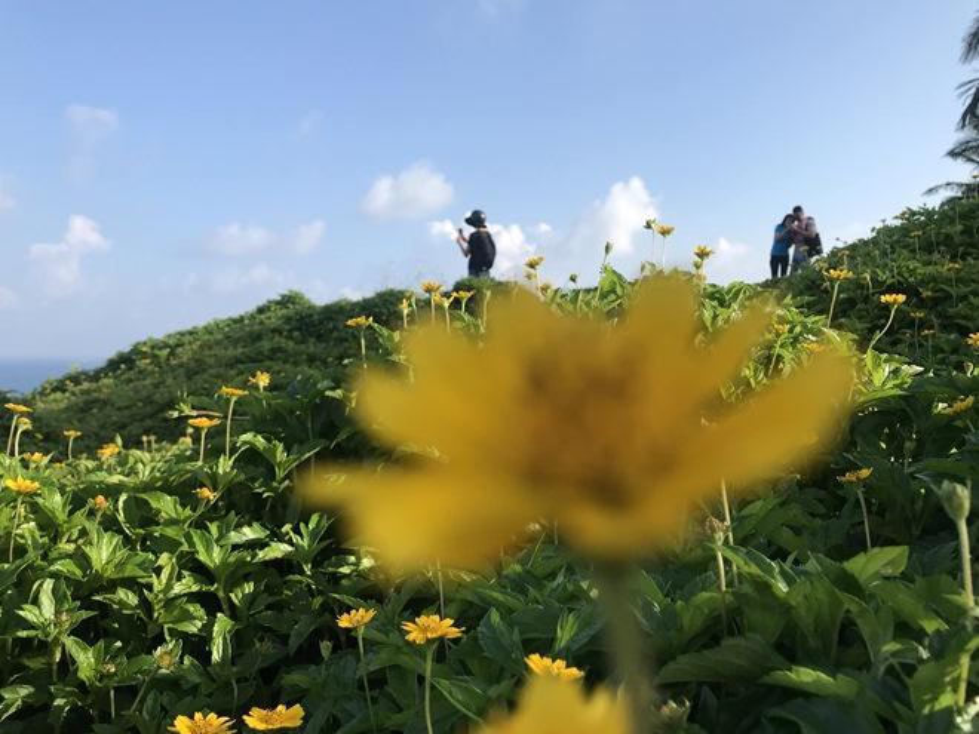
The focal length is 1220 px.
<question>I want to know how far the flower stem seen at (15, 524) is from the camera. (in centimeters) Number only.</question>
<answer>90.7</answer>
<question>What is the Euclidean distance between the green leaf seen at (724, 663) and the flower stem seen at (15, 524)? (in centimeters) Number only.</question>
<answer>57.7</answer>
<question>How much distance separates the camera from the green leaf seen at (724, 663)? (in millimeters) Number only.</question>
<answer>562</answer>
